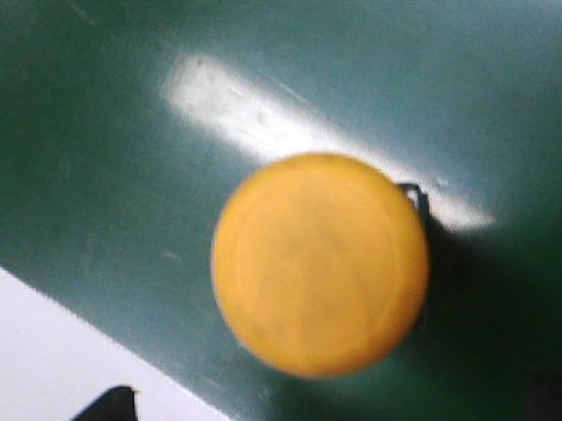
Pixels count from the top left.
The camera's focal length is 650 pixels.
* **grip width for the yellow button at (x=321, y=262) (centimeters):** 3.7
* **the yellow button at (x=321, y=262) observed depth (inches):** 4.2
